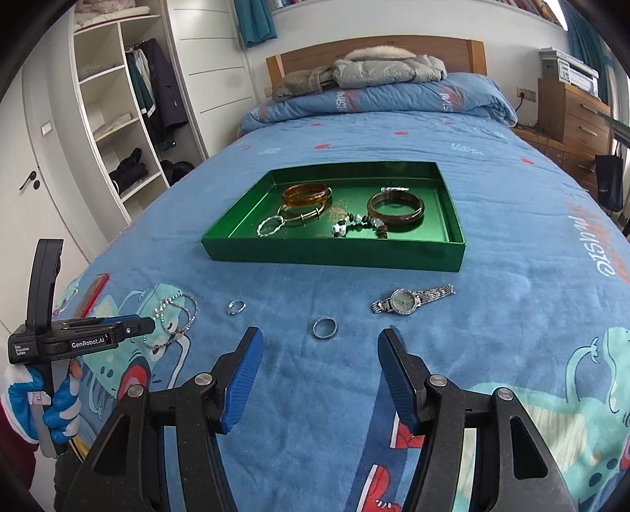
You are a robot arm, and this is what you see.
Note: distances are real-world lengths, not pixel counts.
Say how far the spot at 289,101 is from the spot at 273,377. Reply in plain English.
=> Close to 55.0 inches.
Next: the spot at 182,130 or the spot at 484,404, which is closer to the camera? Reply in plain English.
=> The spot at 484,404, by the look of it.
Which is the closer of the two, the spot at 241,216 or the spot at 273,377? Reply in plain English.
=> The spot at 273,377.
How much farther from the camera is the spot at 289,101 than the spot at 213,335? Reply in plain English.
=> Estimated 35.3 inches.
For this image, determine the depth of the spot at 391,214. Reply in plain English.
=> The spot at 391,214 sits about 11.7 inches away.
